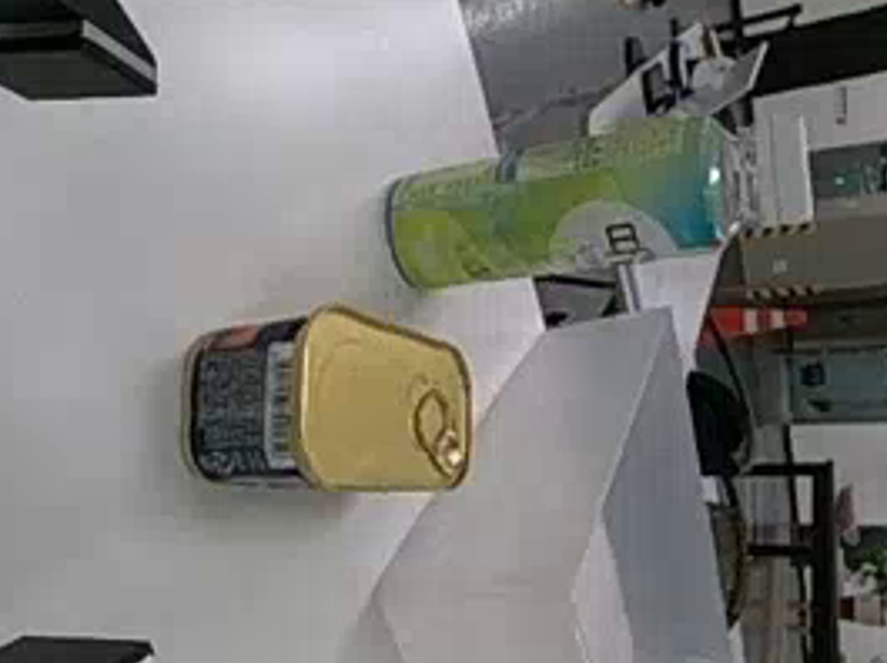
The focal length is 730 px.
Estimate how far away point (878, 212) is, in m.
6.87
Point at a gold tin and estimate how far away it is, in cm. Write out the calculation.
Location: (329, 393)
Opposite edges: (328, 306), (328, 487)
Apparent span = 487 − 306 = 181 px
Actual span ≈ 5.3 cm
Depth = focal length × actual span ÷ apparent span = 730 × 5.3 ÷ 181 = 21.4 cm
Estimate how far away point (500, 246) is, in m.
0.31
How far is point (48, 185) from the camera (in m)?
0.19
